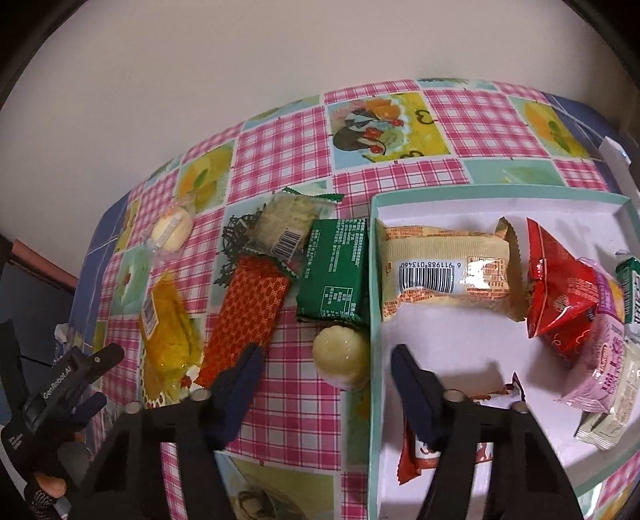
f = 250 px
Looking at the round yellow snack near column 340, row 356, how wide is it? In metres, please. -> About 0.032 metres
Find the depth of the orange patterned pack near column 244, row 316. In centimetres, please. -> About 18.7 centimetres
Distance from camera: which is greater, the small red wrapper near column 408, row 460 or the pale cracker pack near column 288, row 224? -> The pale cracker pack
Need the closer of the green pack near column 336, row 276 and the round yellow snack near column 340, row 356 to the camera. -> The round yellow snack
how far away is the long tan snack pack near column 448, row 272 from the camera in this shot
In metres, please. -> About 0.119 metres
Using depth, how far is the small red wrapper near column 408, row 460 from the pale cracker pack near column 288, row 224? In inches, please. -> About 7.2 inches
